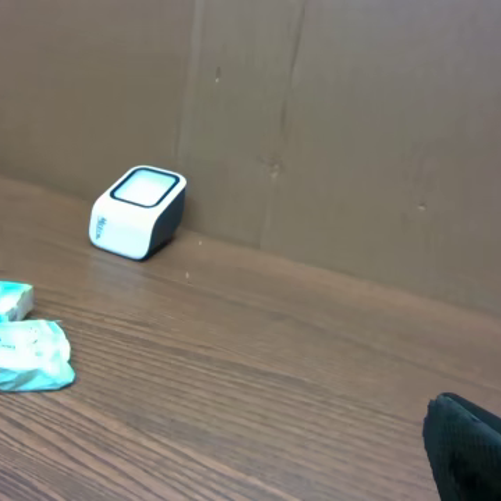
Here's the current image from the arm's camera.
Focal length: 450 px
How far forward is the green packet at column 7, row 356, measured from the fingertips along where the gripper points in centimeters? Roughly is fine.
20 cm forward.
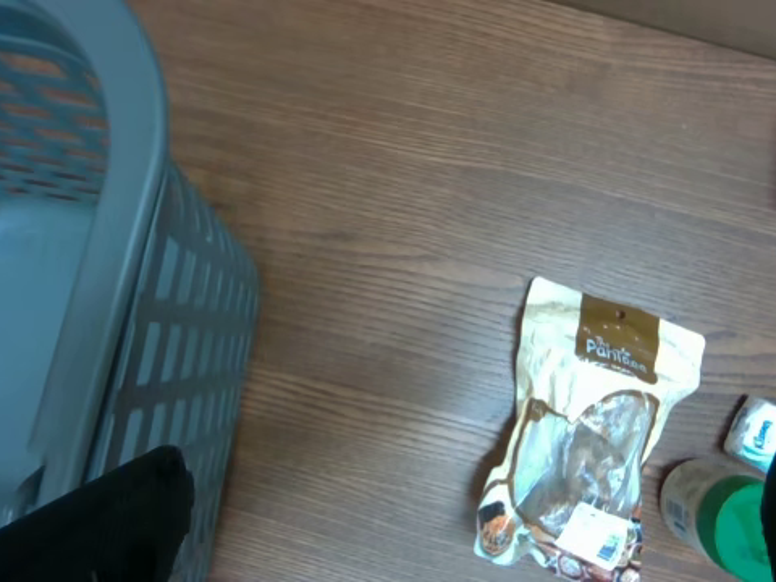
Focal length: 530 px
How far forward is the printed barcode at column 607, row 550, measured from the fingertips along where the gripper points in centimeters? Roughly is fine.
19 cm forward.
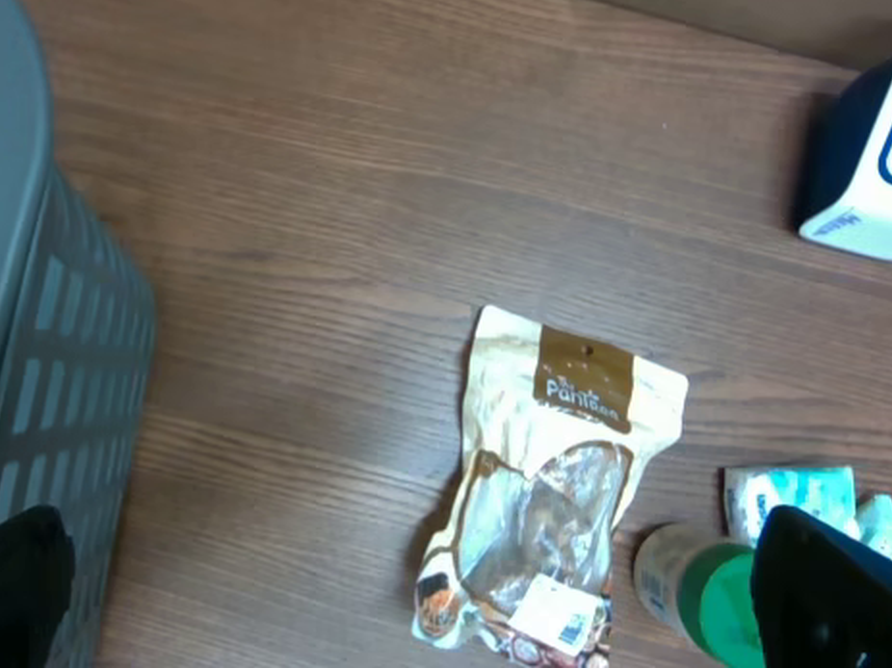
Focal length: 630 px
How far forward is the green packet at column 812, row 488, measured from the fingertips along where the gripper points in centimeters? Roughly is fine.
25 cm forward.
